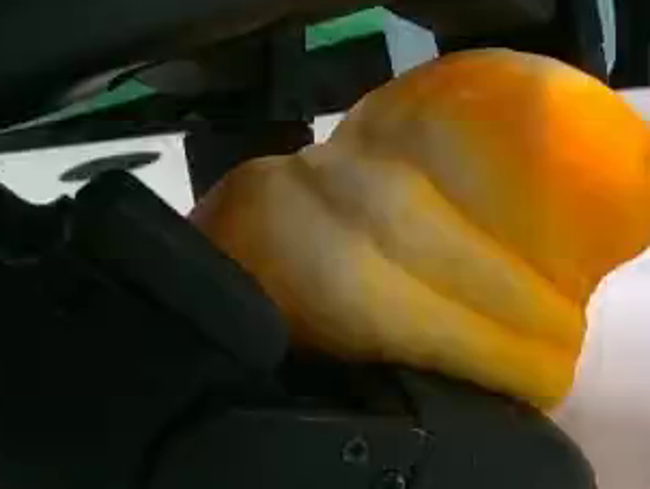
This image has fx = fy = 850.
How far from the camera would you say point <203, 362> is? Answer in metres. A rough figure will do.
0.09 m

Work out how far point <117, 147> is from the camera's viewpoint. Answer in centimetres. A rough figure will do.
60 cm

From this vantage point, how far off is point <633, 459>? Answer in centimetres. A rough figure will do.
15 cm

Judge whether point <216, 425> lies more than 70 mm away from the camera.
yes

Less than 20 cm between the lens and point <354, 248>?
yes

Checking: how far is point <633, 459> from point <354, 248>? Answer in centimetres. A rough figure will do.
8 cm

